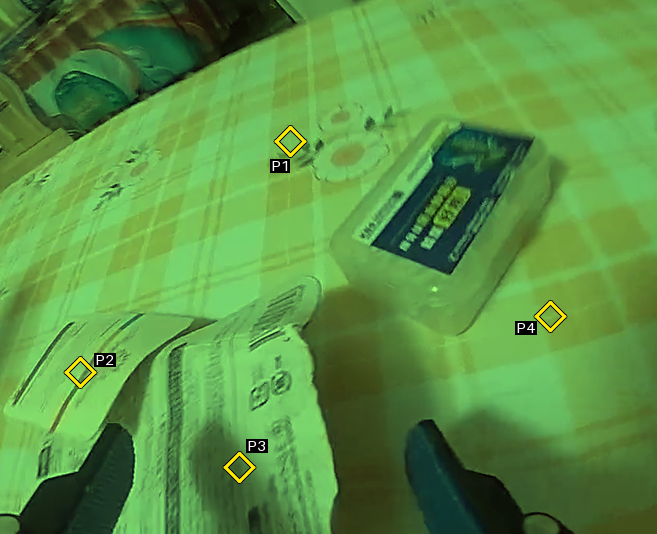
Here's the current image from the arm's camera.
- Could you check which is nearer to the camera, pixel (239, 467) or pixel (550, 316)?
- I'd say pixel (239, 467).
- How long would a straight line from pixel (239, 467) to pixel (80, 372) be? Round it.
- About 11 cm apart.
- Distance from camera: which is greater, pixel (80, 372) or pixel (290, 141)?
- Looks like pixel (290, 141).
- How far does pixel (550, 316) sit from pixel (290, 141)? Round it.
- About 18 cm apart.
